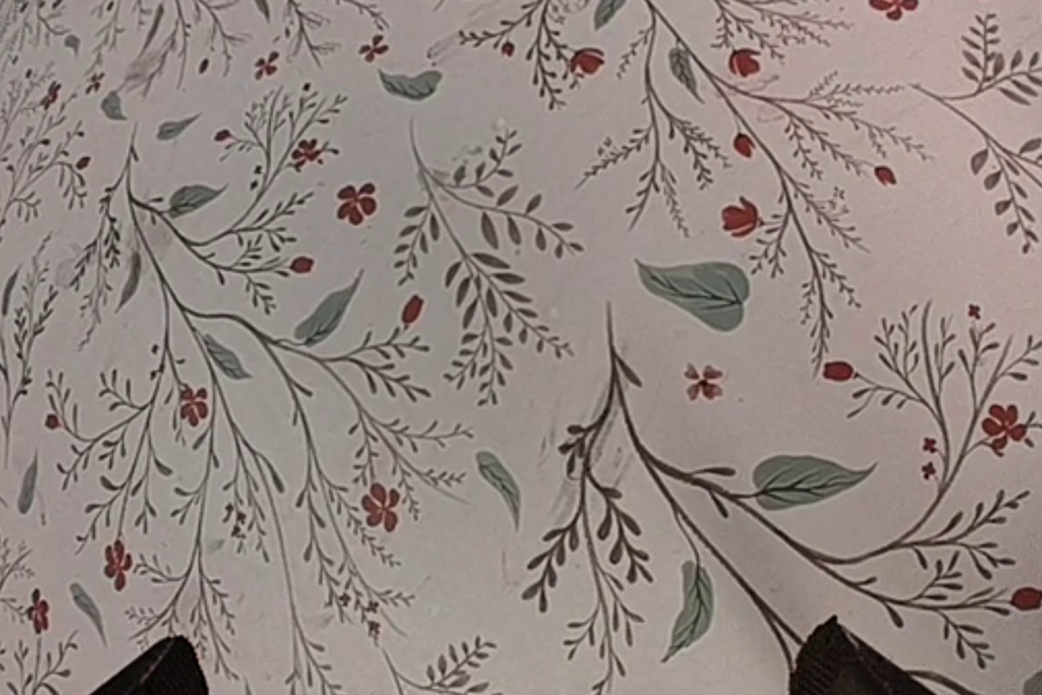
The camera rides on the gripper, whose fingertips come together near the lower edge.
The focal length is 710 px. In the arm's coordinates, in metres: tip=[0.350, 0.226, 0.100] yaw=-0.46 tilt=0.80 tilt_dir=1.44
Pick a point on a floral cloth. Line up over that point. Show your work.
Floral cloth: pixel (526, 272)
Where the gripper would land: (610, 610)
Offset right in the image ≈ -0.021 m
Offset up in the image ≈ 0.100 m
Image right, in the arm's axes = (cos(yaw), sin(yaw)) = (cos(-0.46), sin(-0.46)) = (0.896, -0.444)
Image up, in the arm's axes = (-sin(yaw), cos(yaw)) = (0.444, 0.896)
Move = offset right × image right + offset up × image up = -0.021 × (0.896, -0.444) + 0.100 × (0.444, 0.896) = (0.026, 0.099) m
New position = tip + move = (0.350, 0.226) + (0.026, 0.099) = (0.376, 0.325) m
Distance to move = √(0.026² + 0.099²) = 0.102 m
Already lined up (within 0.02 m)? 0.102 ≥ 0.02, so no
